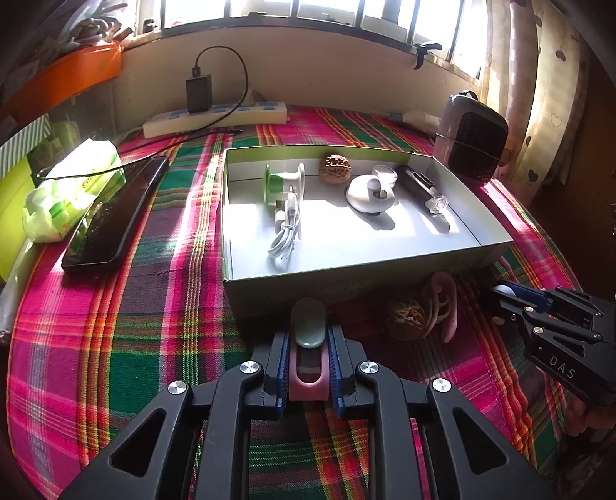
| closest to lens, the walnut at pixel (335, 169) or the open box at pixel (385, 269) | The open box |
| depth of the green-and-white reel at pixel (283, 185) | 6.9in |
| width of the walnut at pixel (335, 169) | 1.2in |
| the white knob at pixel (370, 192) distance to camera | 7.6in |
